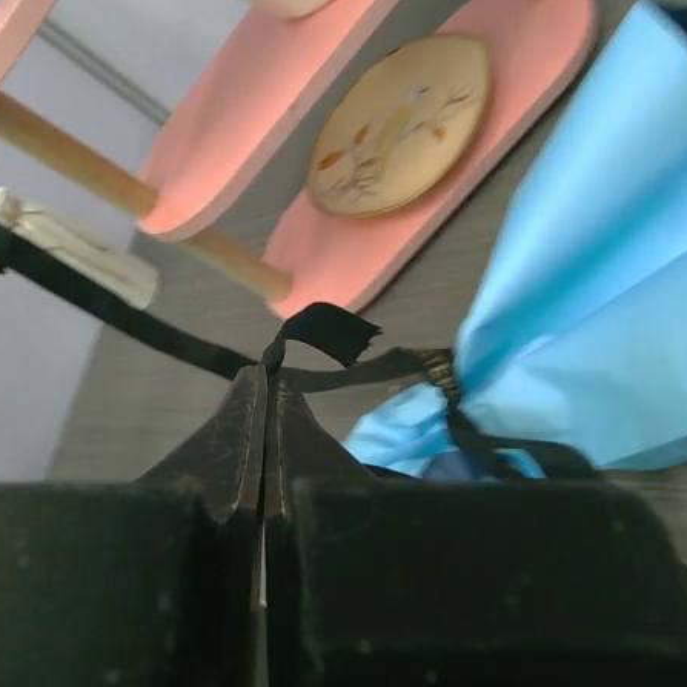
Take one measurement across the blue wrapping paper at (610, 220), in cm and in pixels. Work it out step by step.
True span ≈ 20.8 cm
Endpoints: (610, 40), (610, 466)
Apparent span = 466 − 40 = 426 px
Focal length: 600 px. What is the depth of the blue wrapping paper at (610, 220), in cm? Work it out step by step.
Depth = focal length × true span ÷ apparent span = 600 × 20.8 ÷ 426 = 29.3 cm
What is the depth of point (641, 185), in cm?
29.3
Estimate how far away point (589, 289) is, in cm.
32.8
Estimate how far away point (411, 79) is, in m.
0.568
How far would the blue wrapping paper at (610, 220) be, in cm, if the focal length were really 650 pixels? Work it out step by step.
Depth = focal length × true span ÷ apparent span = 650 × 20.8 ÷ 426 = 31.7 cm
